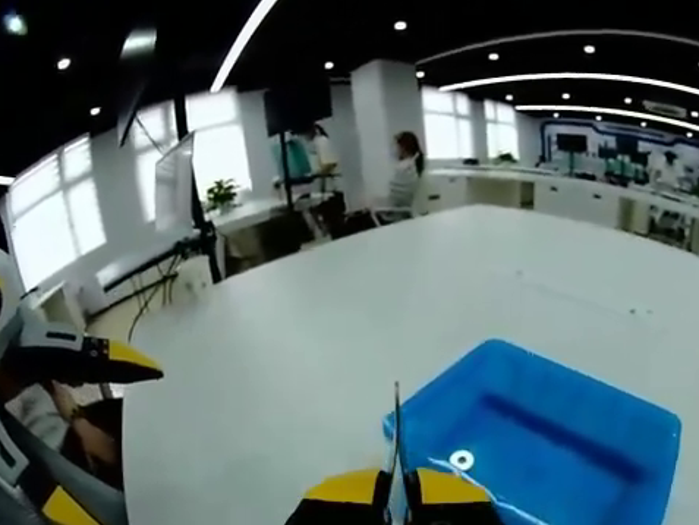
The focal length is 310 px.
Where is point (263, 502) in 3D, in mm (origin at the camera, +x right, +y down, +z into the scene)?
(-68, 161, 163)

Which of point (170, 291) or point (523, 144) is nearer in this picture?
point (170, 291)

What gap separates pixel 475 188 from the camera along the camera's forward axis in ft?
10.18

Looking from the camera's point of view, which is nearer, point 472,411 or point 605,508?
point 605,508

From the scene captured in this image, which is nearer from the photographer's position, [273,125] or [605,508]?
[605,508]

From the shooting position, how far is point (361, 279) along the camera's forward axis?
0.52 metres

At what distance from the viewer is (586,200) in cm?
189.4

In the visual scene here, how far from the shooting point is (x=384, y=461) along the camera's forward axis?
0.608 feet

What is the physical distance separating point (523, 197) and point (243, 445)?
13.656ft

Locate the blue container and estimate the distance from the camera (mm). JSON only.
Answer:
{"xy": [582, 445], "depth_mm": 144}

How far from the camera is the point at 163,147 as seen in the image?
3457 mm

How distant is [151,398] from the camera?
0.30m

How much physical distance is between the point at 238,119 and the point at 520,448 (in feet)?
15.35

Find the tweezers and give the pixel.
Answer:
(394, 420)

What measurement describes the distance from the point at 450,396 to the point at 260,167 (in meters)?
4.51

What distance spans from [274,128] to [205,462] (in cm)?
198.8

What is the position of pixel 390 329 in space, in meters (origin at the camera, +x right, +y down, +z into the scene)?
(0.048, 0.078, 0.356)

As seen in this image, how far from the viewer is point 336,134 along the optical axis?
4.52 m

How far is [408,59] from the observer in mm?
3729
